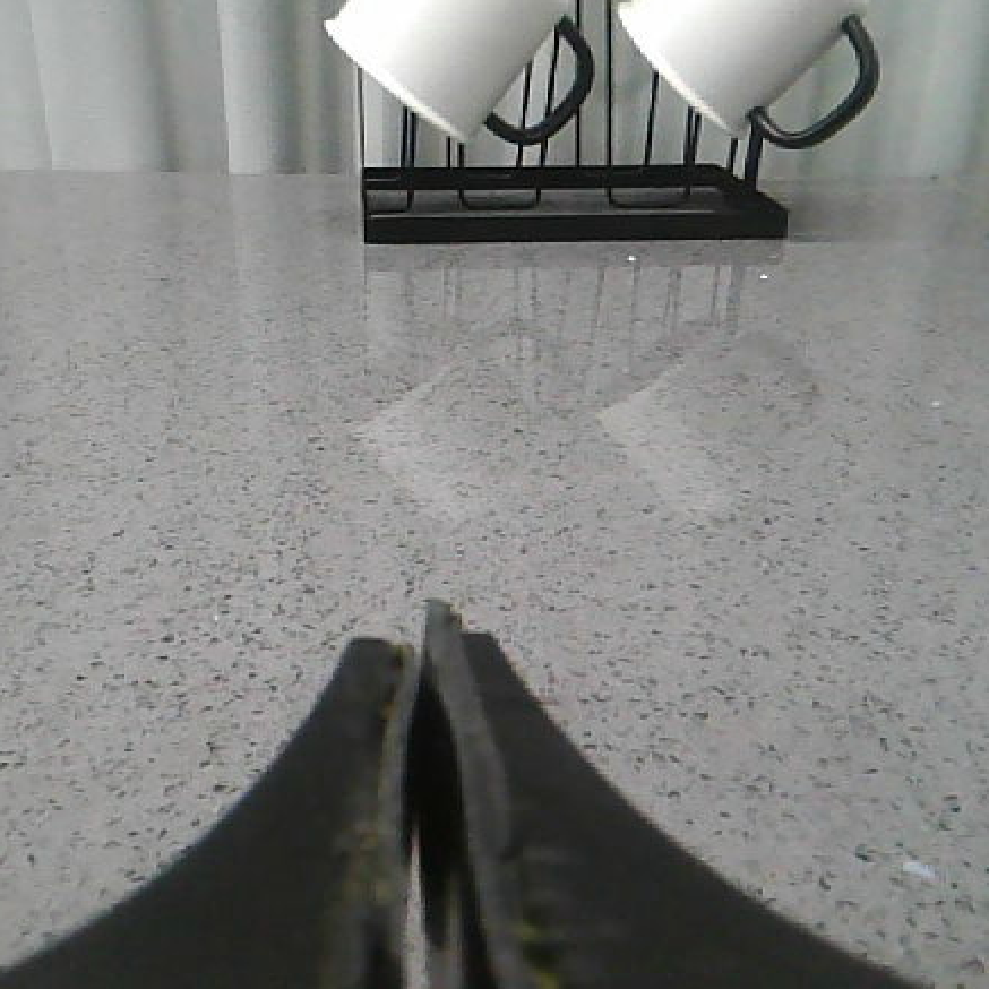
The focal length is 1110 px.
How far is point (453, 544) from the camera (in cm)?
30.7
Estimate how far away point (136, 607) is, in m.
0.28
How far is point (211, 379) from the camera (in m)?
0.42
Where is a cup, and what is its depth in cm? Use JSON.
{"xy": [727, 28], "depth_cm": 52.6}
